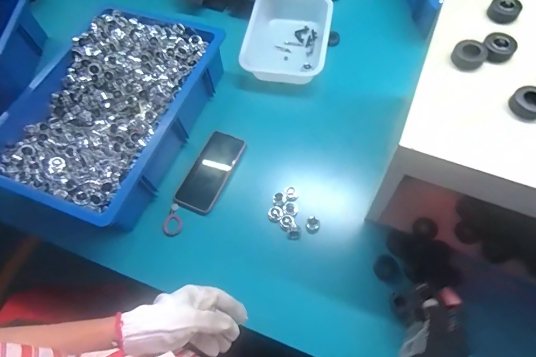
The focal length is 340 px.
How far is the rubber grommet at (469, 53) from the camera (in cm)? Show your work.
Edges: (450, 55), (487, 55)
Physical size across the view ≈ 4.5 cm
Size in the image = 487 - 450 = 37 px
Depth = focal length * physical size / size in the image = 340 * 4.5 / 37 = 41.4 cm
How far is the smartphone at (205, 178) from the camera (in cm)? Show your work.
Edges: (232, 136), (189, 209)
Physical size across the view ≈ 16.8 cm
Size in the image = sqrt((232 - 189)^2 + (209 - 136)^2) = 85 px
Depth = focal length * physical size / size in the image = 340 * 16.8 / 85 = 67.2 cm
